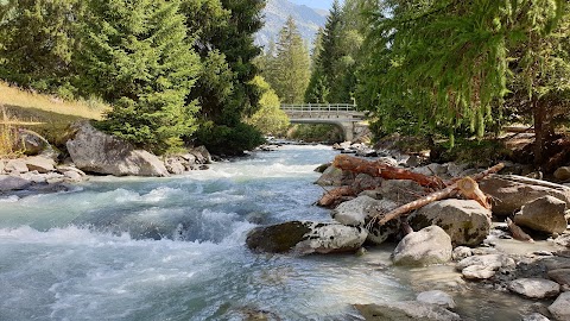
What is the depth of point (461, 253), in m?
7.598
